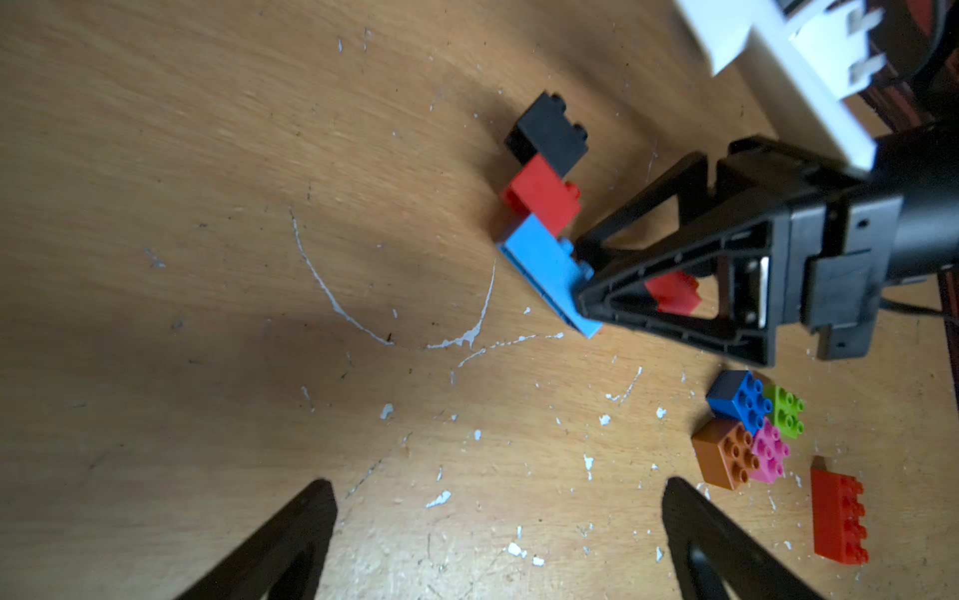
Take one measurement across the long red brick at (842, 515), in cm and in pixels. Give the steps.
Real span ≈ 4.2 cm
Edges: (813, 517), (864, 515)
Span in the image = √((864 - 813)² + (517 - 515)²) = 51 px
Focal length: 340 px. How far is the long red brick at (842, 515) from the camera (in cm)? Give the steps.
Depth = focal length · real span / span in the image = 340 · 4.2 / 51 = 28.0 cm
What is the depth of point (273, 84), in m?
0.151
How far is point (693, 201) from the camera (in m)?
0.184
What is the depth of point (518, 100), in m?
0.214
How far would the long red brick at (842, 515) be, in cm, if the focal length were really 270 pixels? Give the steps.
Depth = focal length · real span / span in the image = 270 · 4.2 / 51 = 22.2 cm
